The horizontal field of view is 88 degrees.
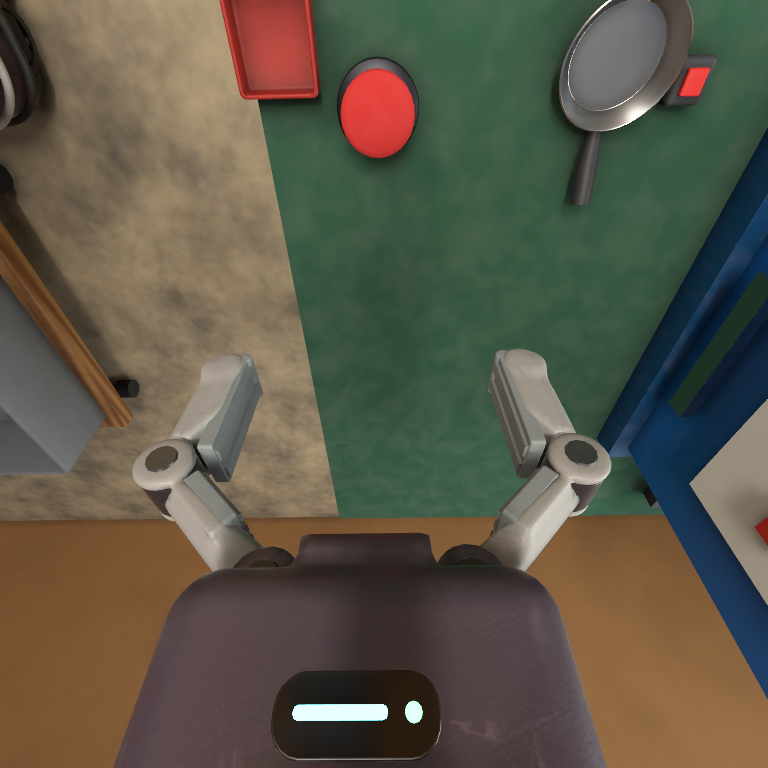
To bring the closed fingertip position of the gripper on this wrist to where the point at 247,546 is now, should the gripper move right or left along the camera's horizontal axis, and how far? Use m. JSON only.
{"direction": "left", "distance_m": 0.024}

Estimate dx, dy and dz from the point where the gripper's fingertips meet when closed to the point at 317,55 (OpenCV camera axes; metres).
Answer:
(-0.065, -0.330, 0.284)

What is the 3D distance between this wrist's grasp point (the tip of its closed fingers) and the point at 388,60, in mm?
428

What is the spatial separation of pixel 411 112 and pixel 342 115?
0.230ft

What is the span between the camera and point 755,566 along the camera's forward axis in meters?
0.483

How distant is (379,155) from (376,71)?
2.81 inches

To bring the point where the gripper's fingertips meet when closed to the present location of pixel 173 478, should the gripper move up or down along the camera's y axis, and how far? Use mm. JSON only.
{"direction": "down", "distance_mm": 24}

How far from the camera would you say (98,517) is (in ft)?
8.617

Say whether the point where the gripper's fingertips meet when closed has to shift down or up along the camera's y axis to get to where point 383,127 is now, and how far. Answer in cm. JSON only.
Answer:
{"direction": "up", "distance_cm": 25.9}

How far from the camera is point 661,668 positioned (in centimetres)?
199.8

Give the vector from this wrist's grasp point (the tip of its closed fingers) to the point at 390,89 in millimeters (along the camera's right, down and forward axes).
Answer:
(9, -282, 266)

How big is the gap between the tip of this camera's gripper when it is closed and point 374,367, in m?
0.575

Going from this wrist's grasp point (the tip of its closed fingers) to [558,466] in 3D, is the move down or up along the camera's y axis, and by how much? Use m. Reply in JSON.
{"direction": "down", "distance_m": 0.022}

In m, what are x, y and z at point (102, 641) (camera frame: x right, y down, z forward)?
(-1.512, 1.383, 2.131)

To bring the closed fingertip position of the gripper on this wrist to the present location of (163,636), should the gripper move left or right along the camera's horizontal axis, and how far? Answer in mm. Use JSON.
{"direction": "left", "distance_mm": 27}

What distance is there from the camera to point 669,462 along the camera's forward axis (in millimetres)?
657

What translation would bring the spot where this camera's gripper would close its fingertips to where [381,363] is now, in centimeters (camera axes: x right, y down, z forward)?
(-0.1, -3.1, 56.8)

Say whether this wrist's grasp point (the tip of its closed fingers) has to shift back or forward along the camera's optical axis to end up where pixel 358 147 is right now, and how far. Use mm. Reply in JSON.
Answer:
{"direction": "forward", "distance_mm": 302}

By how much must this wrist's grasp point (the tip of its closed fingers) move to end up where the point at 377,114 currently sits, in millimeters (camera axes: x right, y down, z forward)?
(-4, -267, 280)

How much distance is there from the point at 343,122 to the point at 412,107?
7.1 centimetres
